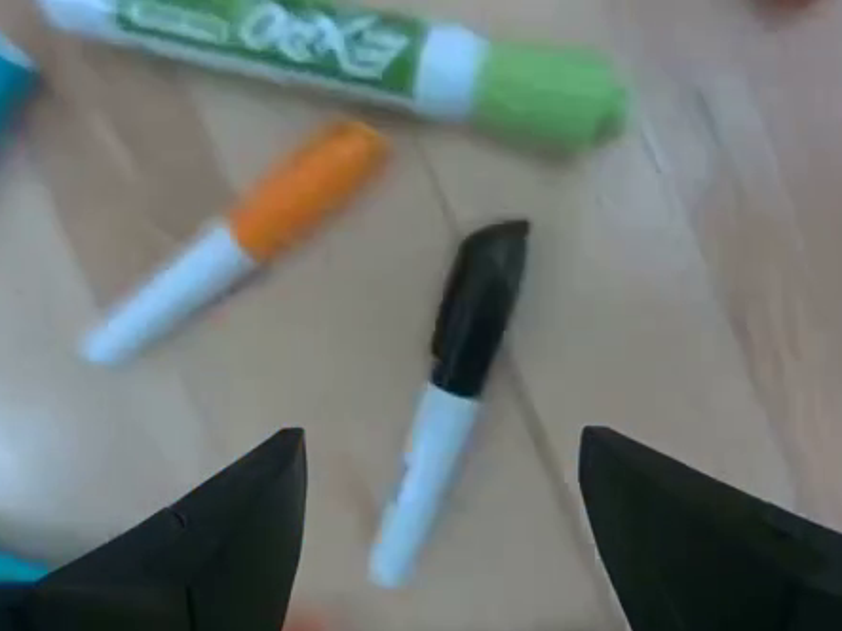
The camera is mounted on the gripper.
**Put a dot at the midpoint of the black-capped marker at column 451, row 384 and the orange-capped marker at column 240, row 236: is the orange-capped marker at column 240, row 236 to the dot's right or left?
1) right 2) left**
2

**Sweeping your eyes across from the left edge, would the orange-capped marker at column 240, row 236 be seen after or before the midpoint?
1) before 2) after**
1

